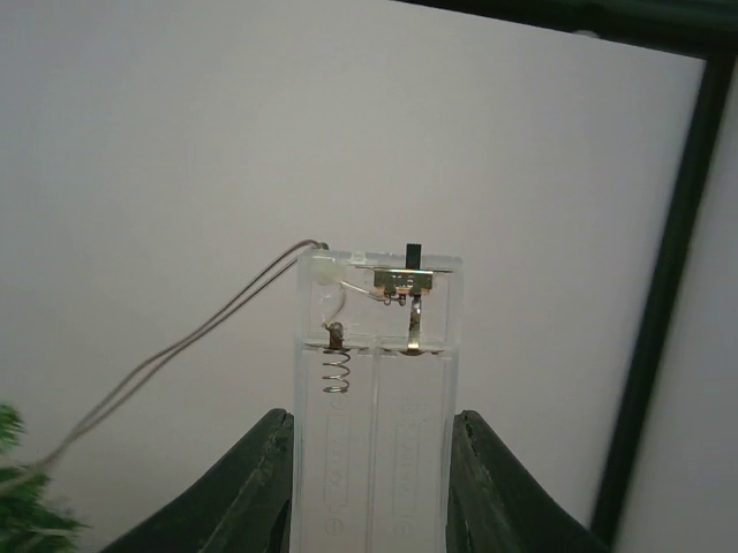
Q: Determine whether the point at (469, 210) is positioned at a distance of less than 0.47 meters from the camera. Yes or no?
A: No
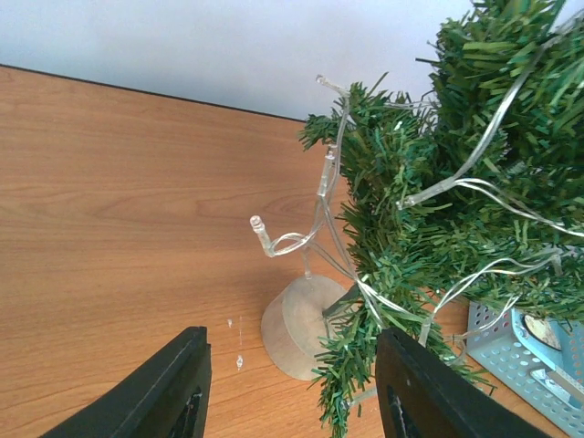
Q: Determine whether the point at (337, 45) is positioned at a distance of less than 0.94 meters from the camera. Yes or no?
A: Yes
